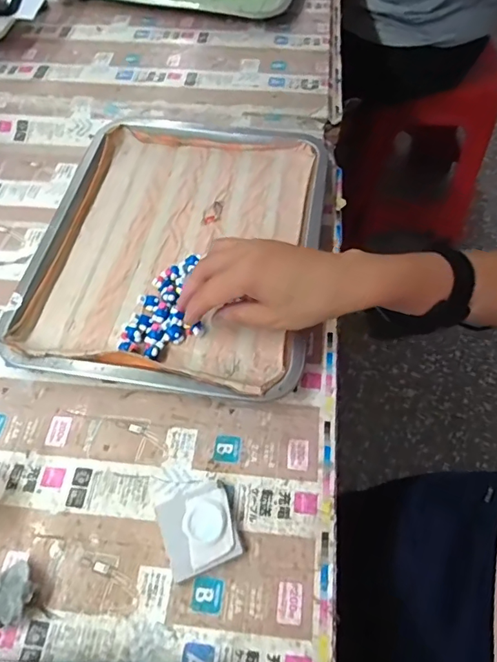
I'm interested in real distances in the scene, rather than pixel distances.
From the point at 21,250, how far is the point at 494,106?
40.11 inches

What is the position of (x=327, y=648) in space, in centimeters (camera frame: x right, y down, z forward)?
(5.0, 19.9, 31.6)

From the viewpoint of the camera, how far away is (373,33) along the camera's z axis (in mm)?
761

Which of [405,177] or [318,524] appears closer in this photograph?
[318,524]

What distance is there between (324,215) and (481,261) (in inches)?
6.40

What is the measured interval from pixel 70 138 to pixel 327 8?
38.3 centimetres

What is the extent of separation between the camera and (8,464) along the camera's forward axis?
37.4 centimetres

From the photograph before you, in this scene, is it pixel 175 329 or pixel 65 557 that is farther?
pixel 175 329

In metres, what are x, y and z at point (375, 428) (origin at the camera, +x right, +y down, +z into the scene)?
(0.284, 0.214, 1.062)

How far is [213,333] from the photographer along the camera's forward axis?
1.375ft

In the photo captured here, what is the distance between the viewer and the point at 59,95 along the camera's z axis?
541mm

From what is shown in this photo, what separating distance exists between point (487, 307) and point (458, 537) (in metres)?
0.200

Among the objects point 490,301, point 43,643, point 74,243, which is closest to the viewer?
point 43,643

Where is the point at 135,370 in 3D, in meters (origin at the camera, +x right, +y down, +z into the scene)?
(-0.089, 0.030, 0.384)

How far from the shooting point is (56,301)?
438mm

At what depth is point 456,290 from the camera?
1.274 ft

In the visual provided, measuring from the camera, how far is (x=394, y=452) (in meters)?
1.043

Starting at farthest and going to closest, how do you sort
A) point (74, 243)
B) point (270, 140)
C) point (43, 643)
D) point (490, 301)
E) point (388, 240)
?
point (388, 240), point (270, 140), point (74, 243), point (490, 301), point (43, 643)

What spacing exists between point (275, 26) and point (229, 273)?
1.385 ft

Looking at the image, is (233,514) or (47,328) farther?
(47,328)

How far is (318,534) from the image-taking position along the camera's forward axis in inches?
13.60

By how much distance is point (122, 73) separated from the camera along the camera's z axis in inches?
21.96

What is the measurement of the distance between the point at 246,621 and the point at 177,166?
42.6cm
